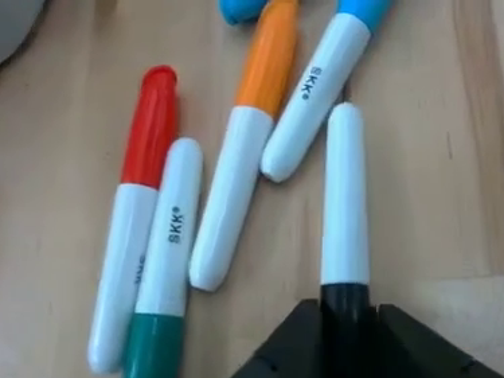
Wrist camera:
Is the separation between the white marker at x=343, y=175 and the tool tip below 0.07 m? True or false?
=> true
